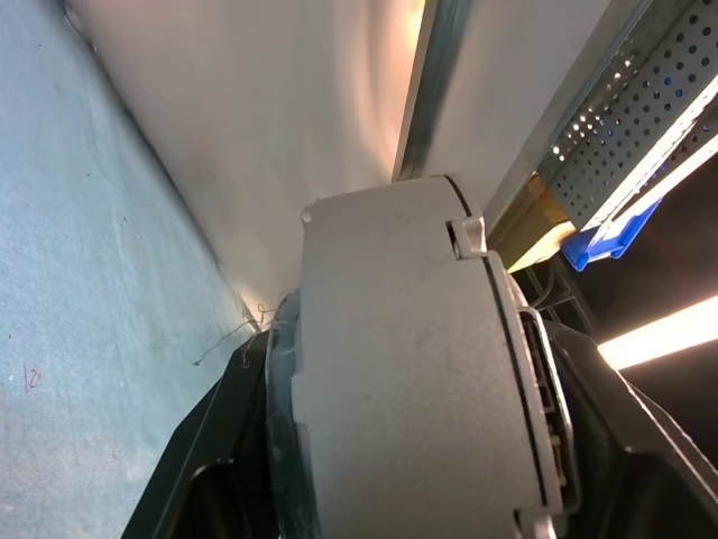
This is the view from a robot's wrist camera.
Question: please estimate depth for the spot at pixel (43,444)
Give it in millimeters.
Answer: That's 193 millimeters.

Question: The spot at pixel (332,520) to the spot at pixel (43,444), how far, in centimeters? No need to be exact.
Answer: Close to 19 centimeters.

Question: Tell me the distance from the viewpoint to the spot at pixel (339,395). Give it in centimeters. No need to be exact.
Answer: Approximately 6 centimeters.

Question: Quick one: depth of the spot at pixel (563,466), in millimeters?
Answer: The depth is 65 millimeters.

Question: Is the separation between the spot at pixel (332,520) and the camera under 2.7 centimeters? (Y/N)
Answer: N

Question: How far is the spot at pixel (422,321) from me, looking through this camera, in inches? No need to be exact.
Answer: 3 inches, roughly.

